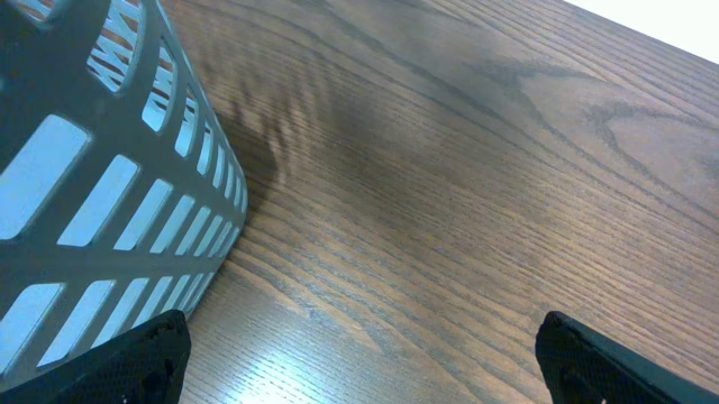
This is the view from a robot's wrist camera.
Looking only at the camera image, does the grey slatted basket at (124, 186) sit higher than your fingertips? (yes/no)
Yes.

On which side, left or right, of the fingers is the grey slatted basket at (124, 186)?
My answer: left.

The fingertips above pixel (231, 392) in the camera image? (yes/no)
Yes.

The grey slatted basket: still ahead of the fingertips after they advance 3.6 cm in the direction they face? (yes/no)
No

